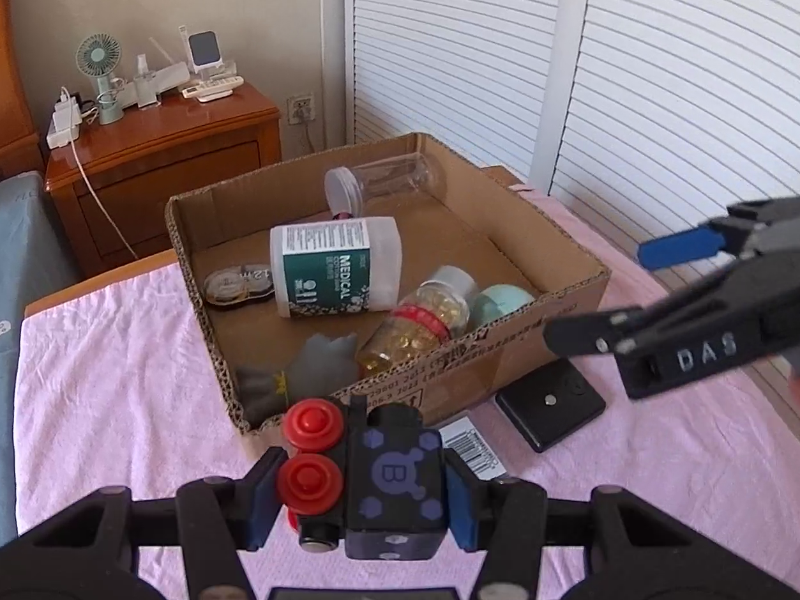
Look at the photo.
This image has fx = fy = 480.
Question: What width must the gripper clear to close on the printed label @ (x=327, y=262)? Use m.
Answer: approx. 0.054 metres

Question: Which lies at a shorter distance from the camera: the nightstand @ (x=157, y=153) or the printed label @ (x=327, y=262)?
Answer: the printed label

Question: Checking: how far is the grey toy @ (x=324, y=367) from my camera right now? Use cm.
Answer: approx. 26.2 centimetres

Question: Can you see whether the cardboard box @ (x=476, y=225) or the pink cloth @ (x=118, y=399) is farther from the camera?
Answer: the cardboard box

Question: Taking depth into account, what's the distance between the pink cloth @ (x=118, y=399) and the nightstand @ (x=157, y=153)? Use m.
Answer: approx. 0.642 metres

